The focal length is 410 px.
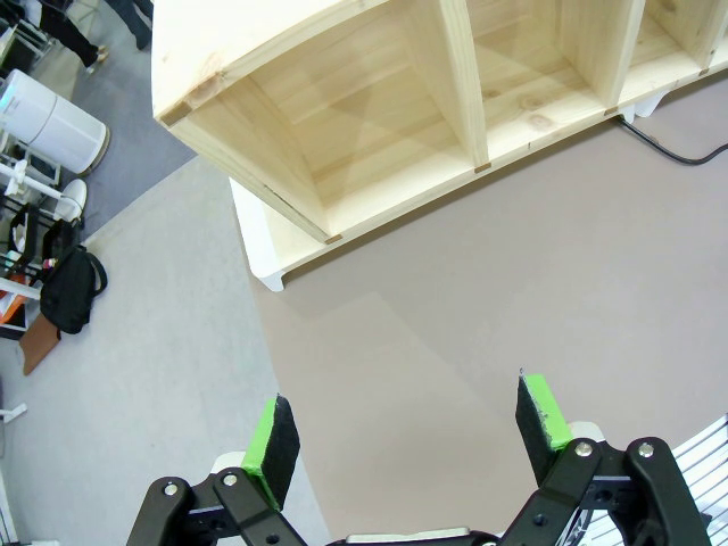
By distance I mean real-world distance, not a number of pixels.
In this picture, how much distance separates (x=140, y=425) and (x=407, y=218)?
165.9 cm

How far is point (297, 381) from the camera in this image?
0.518 m

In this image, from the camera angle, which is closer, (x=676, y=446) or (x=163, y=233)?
(x=676, y=446)

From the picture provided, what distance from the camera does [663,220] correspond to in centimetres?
41.5

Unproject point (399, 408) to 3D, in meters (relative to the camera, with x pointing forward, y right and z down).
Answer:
(0.471, 0.043, 0.154)

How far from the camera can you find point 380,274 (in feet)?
1.693

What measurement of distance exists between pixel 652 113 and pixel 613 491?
57.5 cm

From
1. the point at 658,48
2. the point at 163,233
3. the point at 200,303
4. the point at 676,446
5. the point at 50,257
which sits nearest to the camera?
the point at 676,446

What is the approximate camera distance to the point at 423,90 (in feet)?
1.589

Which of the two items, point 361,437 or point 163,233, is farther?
point 163,233

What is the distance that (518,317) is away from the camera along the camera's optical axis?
45.2 centimetres

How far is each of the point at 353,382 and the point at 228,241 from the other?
4.206ft

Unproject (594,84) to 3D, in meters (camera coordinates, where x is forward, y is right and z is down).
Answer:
(0.398, 0.273, -0.230)

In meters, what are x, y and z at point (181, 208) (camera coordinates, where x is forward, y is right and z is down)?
(1.755, -0.838, -0.324)

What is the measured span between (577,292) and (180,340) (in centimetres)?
156.1

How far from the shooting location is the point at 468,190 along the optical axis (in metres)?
0.504

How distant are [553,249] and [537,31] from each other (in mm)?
294

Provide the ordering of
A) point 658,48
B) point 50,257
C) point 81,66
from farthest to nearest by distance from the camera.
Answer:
point 81,66 > point 50,257 > point 658,48

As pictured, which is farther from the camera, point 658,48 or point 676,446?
point 658,48

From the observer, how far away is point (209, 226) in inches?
65.84

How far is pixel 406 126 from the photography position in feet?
1.569

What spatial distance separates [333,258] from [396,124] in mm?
191

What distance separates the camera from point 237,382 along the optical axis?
147.6 centimetres
